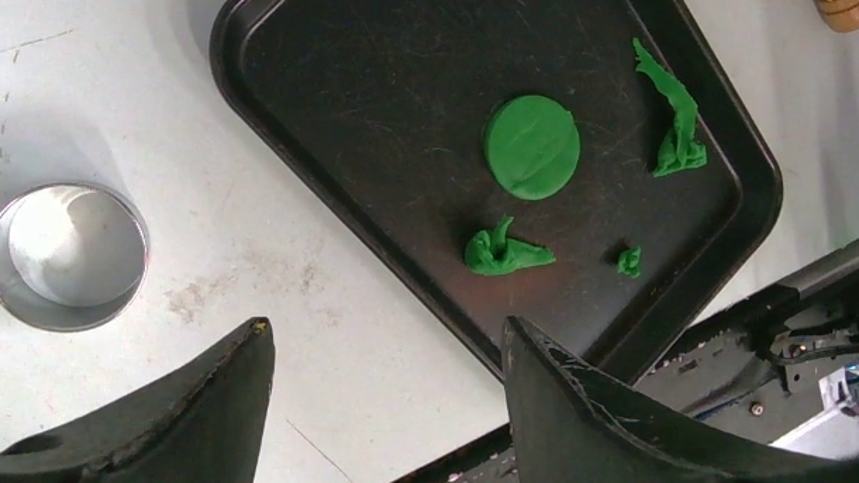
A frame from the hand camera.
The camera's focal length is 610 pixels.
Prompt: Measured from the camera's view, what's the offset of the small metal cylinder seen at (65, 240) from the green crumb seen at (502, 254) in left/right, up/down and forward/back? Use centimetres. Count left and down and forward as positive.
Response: [23.2, -0.7, -6.0]

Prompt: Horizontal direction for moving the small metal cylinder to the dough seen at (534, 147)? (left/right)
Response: right

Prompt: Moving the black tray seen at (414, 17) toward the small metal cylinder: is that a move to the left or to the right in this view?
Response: left

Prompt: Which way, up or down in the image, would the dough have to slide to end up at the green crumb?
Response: down

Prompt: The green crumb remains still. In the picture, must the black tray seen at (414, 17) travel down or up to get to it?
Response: down

